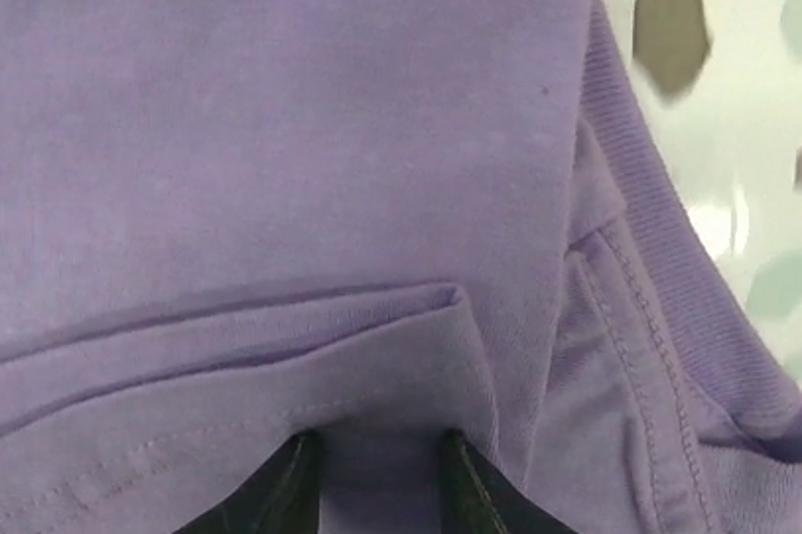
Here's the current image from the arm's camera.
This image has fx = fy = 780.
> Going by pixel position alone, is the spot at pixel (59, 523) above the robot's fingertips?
no
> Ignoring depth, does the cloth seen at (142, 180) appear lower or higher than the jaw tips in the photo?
higher
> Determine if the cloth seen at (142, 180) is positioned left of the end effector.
yes
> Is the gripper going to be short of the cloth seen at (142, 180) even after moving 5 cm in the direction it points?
no
